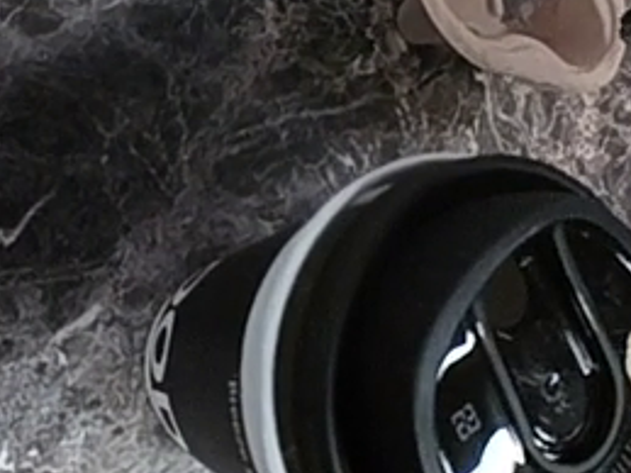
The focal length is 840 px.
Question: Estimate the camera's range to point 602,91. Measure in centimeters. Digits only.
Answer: 35.2

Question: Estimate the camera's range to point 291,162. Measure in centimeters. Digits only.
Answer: 27.2

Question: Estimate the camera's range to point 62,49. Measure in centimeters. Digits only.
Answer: 23.8

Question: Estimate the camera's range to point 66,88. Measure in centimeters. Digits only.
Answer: 23.8

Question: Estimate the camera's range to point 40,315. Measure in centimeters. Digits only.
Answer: 22.8

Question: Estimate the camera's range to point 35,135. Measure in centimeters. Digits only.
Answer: 23.2

